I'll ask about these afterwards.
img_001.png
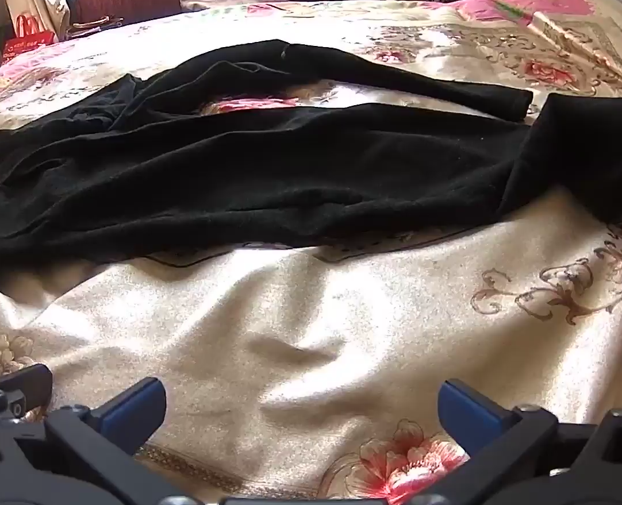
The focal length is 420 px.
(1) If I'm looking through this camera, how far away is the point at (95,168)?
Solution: 33.8 centimetres
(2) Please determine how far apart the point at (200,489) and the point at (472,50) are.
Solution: 74.0 centimetres
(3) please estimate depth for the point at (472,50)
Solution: 64.5 centimetres
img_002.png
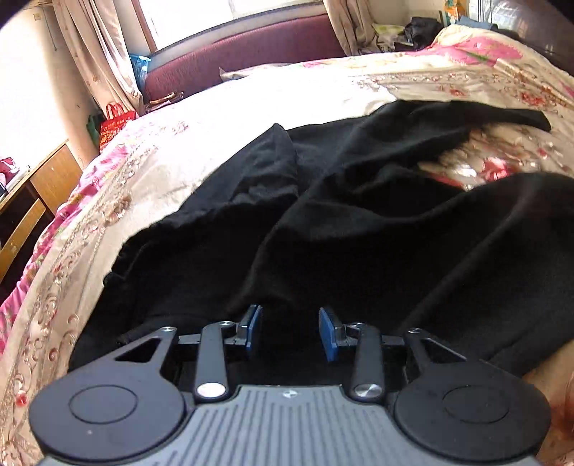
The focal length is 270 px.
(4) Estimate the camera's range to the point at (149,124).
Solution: 82.5 centimetres
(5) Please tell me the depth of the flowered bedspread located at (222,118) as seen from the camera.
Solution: 54.4 centimetres
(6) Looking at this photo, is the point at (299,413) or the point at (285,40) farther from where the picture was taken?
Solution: the point at (285,40)
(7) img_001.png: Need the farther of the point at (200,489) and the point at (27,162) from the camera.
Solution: the point at (27,162)
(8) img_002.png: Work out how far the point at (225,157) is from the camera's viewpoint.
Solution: 36.9 centimetres
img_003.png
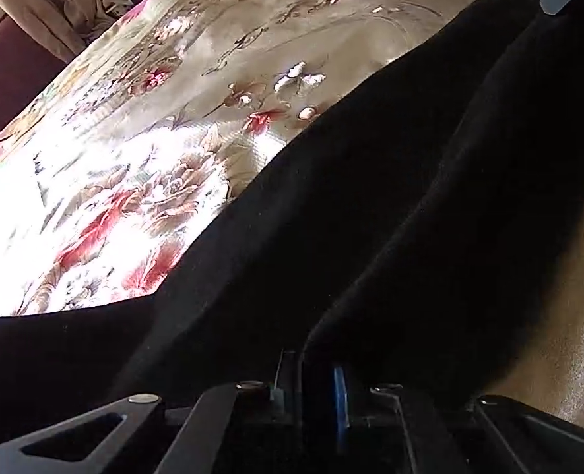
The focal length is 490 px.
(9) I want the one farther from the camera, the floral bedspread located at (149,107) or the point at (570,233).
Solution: the floral bedspread located at (149,107)
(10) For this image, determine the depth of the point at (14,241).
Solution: 48.0 centimetres
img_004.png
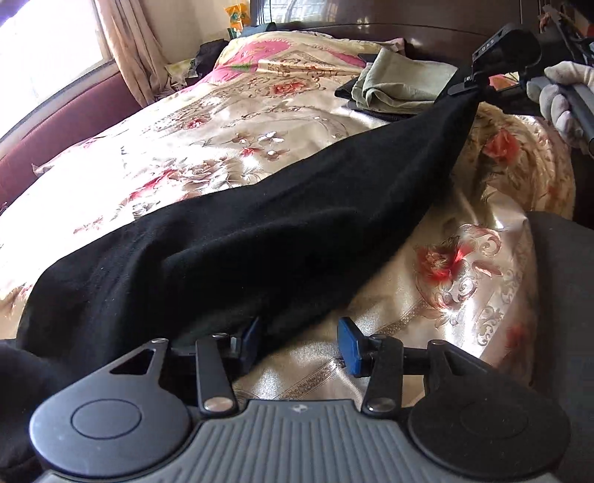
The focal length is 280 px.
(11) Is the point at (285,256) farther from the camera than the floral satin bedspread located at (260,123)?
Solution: no
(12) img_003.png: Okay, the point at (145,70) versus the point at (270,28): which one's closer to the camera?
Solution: the point at (270,28)
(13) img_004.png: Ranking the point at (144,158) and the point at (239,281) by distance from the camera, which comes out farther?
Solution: the point at (144,158)
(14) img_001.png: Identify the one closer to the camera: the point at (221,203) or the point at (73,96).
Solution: the point at (221,203)
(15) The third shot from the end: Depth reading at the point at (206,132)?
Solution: 48.8 centimetres
